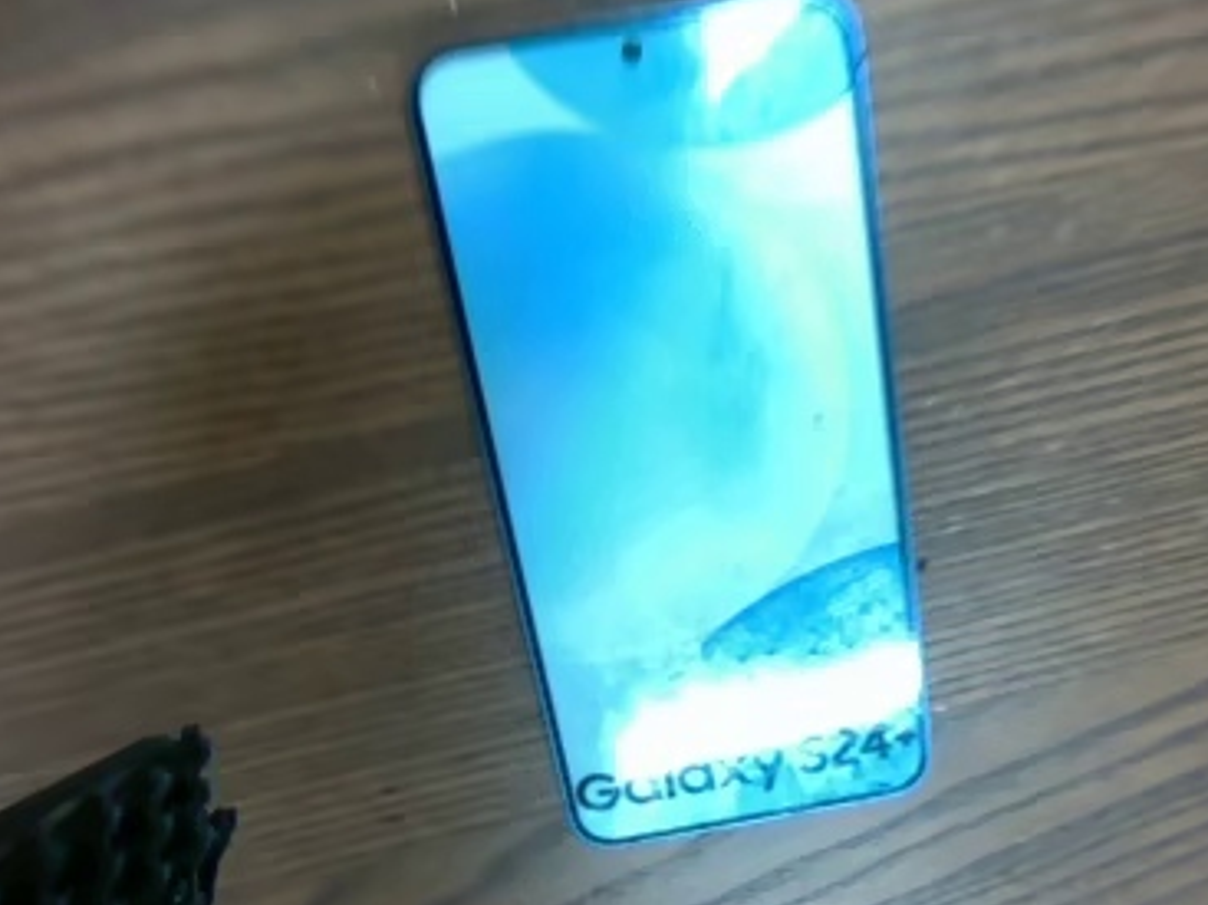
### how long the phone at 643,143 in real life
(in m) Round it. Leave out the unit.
0.16

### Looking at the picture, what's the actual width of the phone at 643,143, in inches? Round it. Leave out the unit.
3

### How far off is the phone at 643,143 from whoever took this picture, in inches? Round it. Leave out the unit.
7

